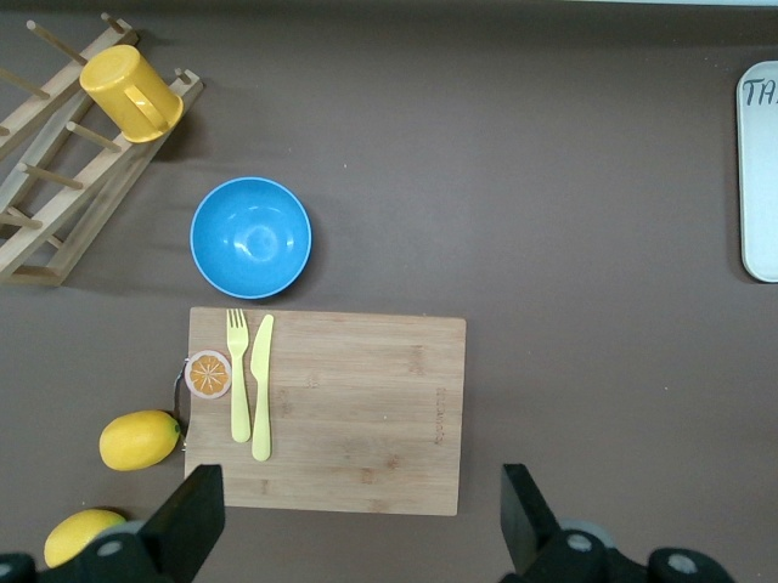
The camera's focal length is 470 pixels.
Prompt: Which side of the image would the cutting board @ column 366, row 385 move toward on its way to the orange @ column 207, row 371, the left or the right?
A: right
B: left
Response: B

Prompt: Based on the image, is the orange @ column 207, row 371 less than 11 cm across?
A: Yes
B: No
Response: A

